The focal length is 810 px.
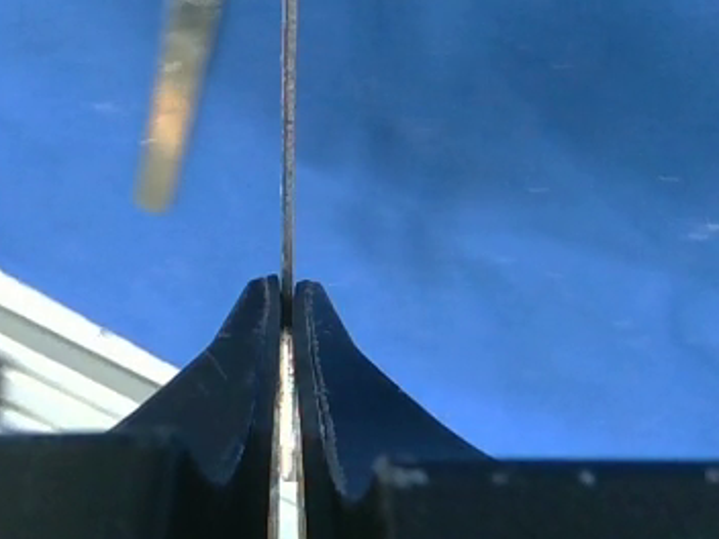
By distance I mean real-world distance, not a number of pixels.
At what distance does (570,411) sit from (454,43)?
0.333 feet

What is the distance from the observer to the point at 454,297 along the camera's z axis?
0.603 ft

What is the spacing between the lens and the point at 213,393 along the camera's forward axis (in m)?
0.091

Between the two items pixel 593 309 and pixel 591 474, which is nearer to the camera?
pixel 591 474

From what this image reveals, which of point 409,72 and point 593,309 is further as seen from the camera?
point 593,309

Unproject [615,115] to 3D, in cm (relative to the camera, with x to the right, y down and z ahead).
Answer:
(4.4, -2.7, 14.0)

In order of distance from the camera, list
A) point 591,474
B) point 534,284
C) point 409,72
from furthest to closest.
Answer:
point 534,284 → point 409,72 → point 591,474

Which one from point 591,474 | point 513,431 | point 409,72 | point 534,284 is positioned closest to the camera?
point 591,474

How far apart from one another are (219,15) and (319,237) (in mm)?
57

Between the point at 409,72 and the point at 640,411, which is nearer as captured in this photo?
the point at 409,72

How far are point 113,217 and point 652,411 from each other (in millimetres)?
137

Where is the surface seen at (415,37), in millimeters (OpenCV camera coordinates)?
(10, -41, 140)

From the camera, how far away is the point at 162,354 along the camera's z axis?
235 millimetres

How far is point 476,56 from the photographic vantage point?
0.139 m

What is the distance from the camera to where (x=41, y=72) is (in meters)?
0.172

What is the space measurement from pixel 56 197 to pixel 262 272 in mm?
57

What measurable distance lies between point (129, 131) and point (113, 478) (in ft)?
0.509

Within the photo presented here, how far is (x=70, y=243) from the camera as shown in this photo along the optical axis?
21.3 centimetres

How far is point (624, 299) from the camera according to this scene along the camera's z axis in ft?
0.558

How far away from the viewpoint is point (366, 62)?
0.146 meters

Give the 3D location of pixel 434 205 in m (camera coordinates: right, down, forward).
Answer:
(0.015, -0.013, 0.167)

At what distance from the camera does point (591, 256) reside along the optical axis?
0.540ft
